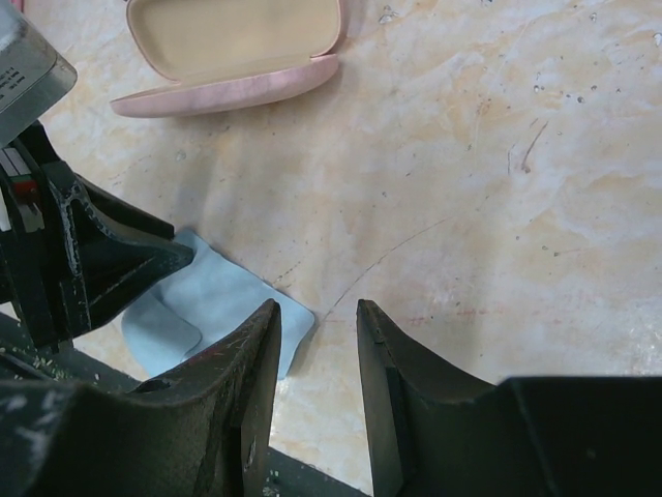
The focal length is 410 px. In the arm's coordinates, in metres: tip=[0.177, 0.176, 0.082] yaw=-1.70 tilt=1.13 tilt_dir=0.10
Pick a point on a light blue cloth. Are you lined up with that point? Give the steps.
Light blue cloth: pixel (197, 305)
Going straight down, the gripper lands at: (383, 316)
Error right in the picture: about -0.128 m
Error up in the picture: about 0.010 m
Picture right, in the arm's axes = (cos(yaw), sin(yaw)) = (cos(-1.70), sin(-1.70)) = (-0.129, -0.992)
Picture up, in the arm's axes = (-sin(yaw), cos(yaw)) = (0.992, -0.129)
Move = error right * picture right + error up * picture up = -0.128 * (-0.129, -0.992) + 0.010 * (0.992, -0.129) = (0.026, 0.126) m
Goal = tip + move = (0.177, 0.176) + (0.026, 0.126) = (0.203, 0.302) m
Length of the move = sqrt(0.026^2 + 0.126^2) = 0.129 m
Lined up (within 0.02 m)? 0.129 >= 0.02, so no
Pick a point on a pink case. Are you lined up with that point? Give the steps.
Pink case: pixel (265, 78)
Going straight down, the gripper lands at: (383, 316)
Error right in the picture: about -0.043 m
Error up in the picture: about 0.120 m
Picture right, in the arm's axes = (cos(yaw), sin(yaw)) = (cos(-1.70), sin(-1.70)) = (-0.129, -0.992)
Picture up, in the arm's axes = (-sin(yaw), cos(yaw)) = (0.992, -0.129)
Move = error right * picture right + error up * picture up = -0.043 * (-0.129, -0.992) + 0.120 * (0.992, -0.129) = (0.125, 0.027) m
Goal = tip + move = (0.177, 0.176) + (0.125, 0.027) = (0.302, 0.203) m
Length of the move = sqrt(0.125^2 + 0.027^2) = 0.128 m
Lined up (within 0.02 m)? 0.128 >= 0.02, so no
